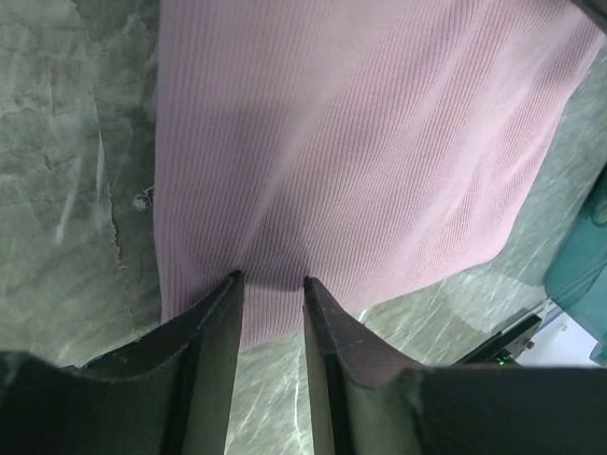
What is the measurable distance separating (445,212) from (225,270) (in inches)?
4.21

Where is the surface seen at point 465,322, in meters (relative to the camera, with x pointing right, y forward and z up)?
(0.135, 0.354, -0.079)

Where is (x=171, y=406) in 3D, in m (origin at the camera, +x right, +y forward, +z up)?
(-0.020, 0.062, -0.027)

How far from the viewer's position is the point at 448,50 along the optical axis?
5.56 inches

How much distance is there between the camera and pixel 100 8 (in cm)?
8.6

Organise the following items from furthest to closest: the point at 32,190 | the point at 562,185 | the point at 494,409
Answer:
1. the point at 562,185
2. the point at 32,190
3. the point at 494,409

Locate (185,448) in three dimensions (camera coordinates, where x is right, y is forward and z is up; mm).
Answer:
(-20, 69, -37)

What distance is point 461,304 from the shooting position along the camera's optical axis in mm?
326

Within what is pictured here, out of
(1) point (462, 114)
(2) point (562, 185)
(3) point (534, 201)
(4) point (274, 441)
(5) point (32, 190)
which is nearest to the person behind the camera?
(5) point (32, 190)

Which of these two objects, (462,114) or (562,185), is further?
(562,185)

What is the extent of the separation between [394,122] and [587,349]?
700 millimetres

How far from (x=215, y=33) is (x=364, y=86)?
0.169 feet

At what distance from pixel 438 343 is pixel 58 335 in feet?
0.967

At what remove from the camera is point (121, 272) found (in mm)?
123

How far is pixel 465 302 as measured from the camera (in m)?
0.329

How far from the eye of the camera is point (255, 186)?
0.128m

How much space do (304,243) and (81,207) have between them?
2.87 inches

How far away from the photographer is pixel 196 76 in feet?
0.336

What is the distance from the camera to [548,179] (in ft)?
0.969

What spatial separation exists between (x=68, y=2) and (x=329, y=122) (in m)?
0.076

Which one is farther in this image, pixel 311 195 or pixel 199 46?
pixel 311 195

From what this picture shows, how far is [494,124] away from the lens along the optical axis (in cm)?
18.4

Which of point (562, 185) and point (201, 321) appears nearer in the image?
point (201, 321)
